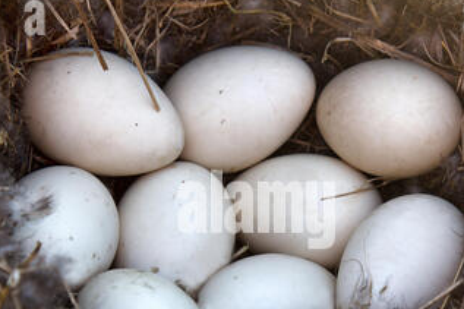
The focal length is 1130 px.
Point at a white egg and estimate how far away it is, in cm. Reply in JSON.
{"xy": [100, 114], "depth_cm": 39.5}
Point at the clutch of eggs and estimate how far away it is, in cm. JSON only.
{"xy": [188, 195], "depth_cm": 40.6}
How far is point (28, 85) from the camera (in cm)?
40.2
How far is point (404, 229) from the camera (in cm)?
39.0
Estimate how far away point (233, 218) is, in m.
0.420
